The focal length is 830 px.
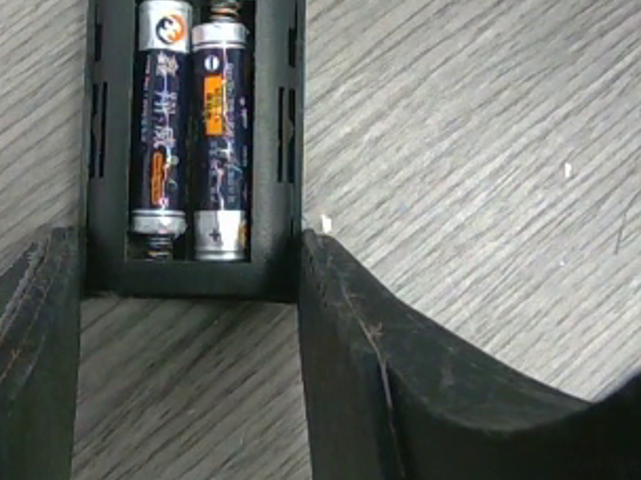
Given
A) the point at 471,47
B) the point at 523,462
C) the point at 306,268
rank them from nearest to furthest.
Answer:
the point at 523,462, the point at 306,268, the point at 471,47

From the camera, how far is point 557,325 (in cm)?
16.9

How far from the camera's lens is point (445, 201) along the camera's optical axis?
165 mm

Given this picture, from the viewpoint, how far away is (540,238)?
16.9 centimetres

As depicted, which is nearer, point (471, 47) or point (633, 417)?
point (633, 417)

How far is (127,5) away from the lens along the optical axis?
0.140m

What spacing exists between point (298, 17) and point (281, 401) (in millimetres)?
90

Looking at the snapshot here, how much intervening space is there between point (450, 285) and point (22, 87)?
90 mm

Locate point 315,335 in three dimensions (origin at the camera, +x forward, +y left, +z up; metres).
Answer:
(0.117, 0.001, -0.013)

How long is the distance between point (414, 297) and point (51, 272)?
2.82 inches

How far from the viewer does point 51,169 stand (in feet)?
0.489

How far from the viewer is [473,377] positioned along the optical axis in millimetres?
82

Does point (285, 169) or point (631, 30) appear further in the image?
point (631, 30)

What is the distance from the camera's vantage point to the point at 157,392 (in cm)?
8.4

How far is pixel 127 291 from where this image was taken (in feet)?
0.360

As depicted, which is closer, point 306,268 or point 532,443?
point 532,443

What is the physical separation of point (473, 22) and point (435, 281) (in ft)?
0.170

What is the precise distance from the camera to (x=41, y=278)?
11.6 centimetres

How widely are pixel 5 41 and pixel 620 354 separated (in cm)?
13.3

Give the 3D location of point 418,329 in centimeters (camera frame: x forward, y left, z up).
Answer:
(9.7, -1.1, -1.0)

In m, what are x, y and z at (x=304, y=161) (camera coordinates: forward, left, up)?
(0.159, 0.003, 0.015)

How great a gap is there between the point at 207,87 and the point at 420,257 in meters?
0.053

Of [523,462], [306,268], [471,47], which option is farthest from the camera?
[471,47]
